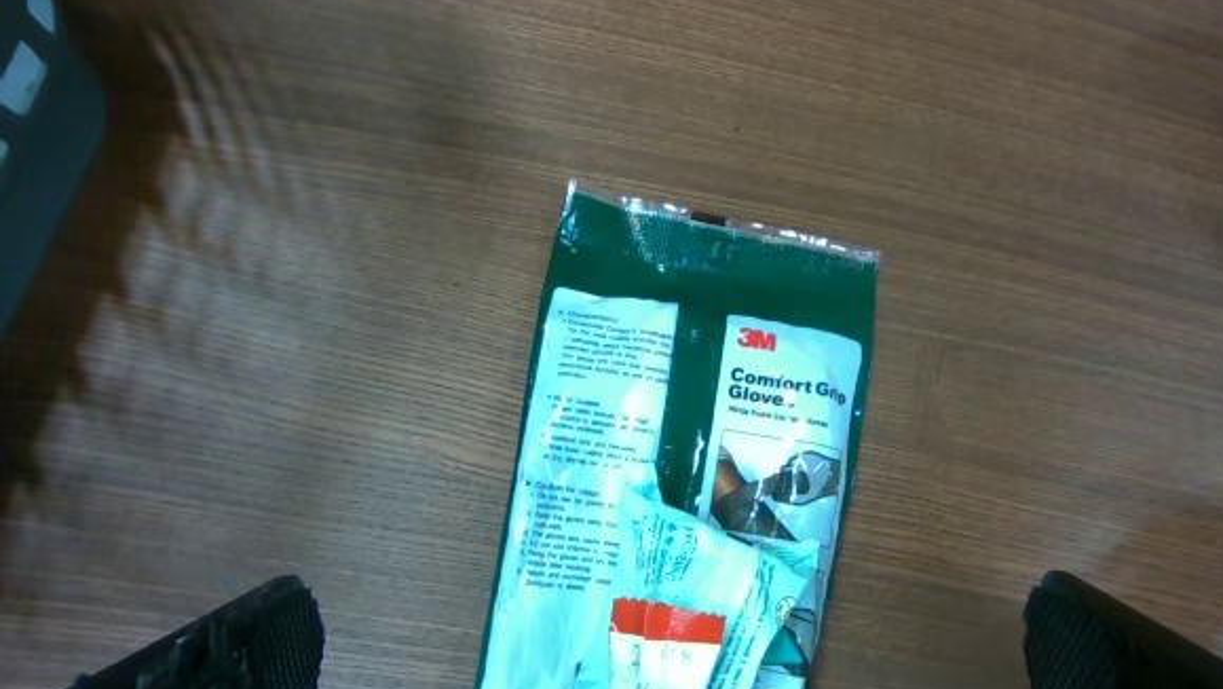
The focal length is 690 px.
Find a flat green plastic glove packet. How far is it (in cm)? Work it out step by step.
Position in the image: (719, 413)
Edge pixels: (516, 466), (838, 522)
Size in pixels = √((838 - 516)² + (522 - 466)²) = 327 px
Actual size ≈ 12.6 cm
Depth = focal length · actual size / size in pixels = 690 · 12.6 / 327 = 26.6 cm
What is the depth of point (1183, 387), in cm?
31.3
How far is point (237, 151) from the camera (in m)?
0.277
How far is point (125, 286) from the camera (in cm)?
26.2
